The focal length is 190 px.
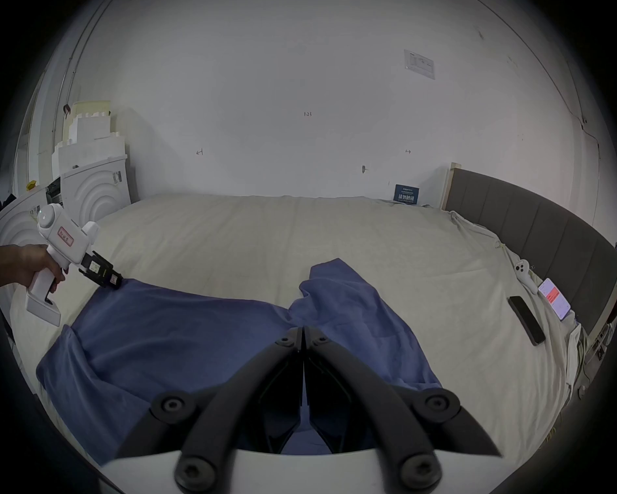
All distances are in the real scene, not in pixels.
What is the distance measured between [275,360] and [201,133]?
4.000 ft

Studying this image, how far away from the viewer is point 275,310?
0.268 meters

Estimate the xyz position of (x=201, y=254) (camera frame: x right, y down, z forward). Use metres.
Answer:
(-0.246, 0.018, 0.384)

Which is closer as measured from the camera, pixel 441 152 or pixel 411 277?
pixel 411 277

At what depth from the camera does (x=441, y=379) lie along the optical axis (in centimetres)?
16.8

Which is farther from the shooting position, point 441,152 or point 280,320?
point 441,152

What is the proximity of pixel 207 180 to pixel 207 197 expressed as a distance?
0.585ft

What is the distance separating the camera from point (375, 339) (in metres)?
0.223

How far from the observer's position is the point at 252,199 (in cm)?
86.4

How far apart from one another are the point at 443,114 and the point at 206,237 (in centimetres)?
143.6

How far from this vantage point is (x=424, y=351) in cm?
21.2

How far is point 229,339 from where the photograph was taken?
0.218 m

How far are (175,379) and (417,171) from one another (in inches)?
52.16

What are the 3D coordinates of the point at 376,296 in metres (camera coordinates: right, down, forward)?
(0.112, 0.082, 0.289)

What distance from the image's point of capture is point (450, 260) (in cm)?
42.3

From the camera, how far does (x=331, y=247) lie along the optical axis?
1.512ft

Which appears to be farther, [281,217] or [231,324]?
[281,217]
